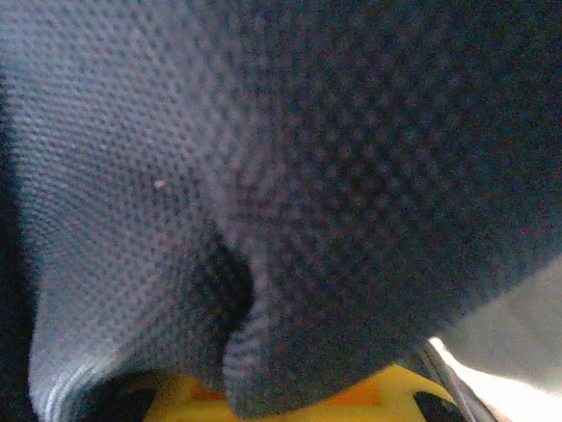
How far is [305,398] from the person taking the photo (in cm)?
5.8

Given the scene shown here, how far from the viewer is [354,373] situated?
5.8cm

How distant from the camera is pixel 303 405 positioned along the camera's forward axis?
0.06 m

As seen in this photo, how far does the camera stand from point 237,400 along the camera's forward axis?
54 millimetres

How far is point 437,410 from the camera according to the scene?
60 mm

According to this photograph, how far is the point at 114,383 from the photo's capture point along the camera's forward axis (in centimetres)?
5.9

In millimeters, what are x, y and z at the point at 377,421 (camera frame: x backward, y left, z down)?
(-59, -14, 30)

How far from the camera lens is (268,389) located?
0.174 ft

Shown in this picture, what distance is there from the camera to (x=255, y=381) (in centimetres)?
5.2

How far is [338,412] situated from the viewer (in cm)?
6.0
